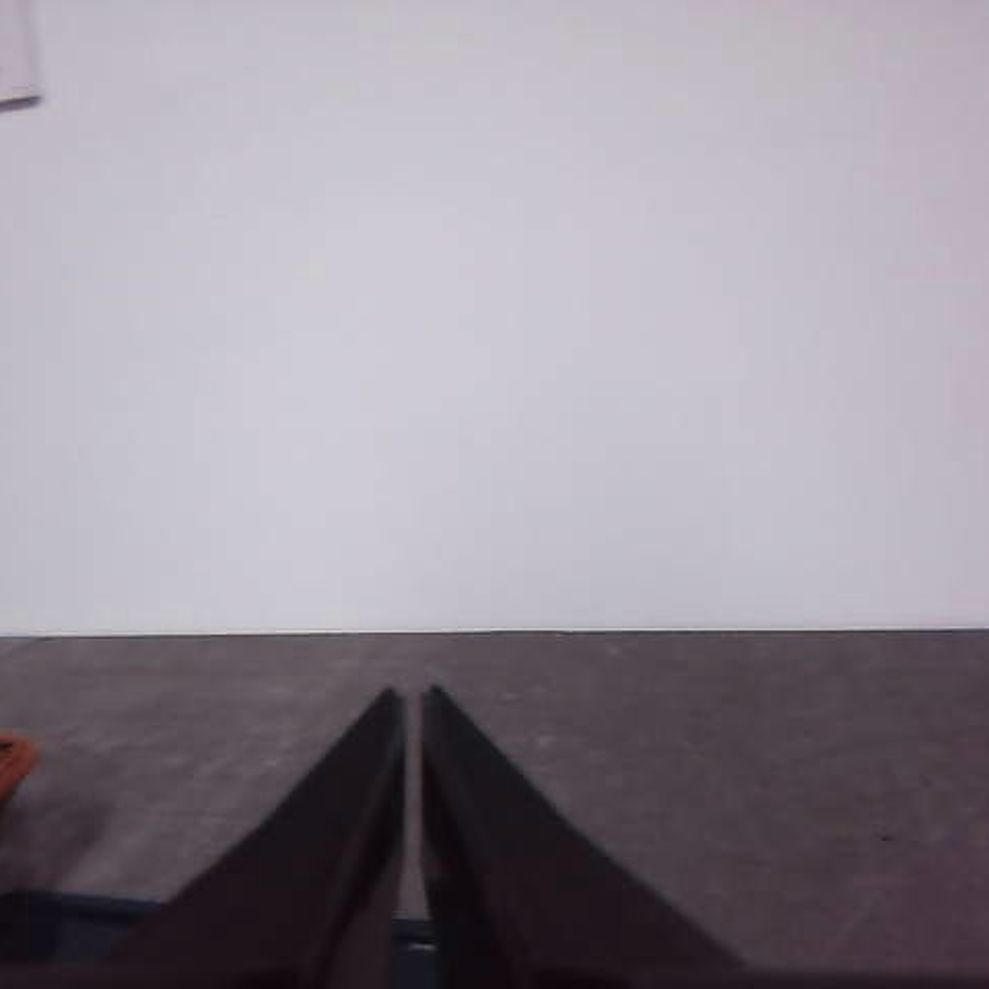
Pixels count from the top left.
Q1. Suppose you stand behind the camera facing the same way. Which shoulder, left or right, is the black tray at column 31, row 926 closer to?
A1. left

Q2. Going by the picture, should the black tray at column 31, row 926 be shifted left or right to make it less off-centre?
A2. right

